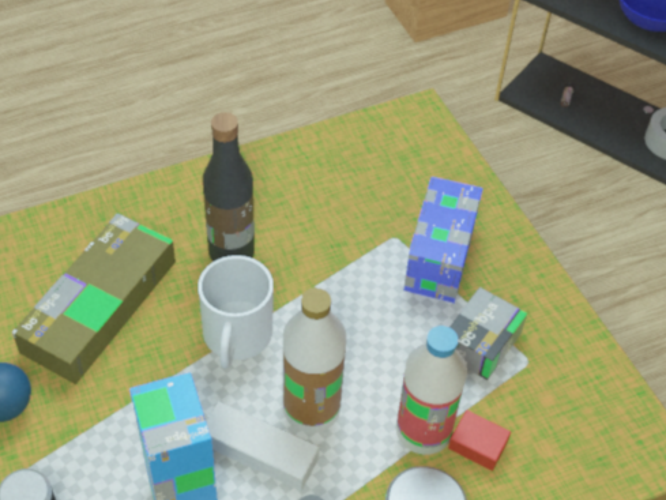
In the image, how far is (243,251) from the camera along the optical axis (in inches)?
52.91

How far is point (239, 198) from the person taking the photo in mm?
1263

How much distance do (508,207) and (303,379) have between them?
1.448 feet

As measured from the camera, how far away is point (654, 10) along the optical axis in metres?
2.176

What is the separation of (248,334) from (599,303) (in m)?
1.053

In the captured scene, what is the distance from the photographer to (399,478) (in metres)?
1.159

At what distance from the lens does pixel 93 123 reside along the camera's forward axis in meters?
2.356

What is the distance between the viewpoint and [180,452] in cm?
99.8

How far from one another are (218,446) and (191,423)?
0.193m

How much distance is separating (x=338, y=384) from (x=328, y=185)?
0.365m

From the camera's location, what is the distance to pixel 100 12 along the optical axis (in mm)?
2586

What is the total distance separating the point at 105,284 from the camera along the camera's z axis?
50.53 inches

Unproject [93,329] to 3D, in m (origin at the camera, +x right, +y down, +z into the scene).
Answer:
(-0.277, 0.092, 1.244)

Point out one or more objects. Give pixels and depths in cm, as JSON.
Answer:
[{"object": "bottle", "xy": [313, 364], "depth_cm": 111.4}]

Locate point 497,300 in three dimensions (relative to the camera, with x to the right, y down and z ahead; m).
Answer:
(0.192, 0.059, 1.296)
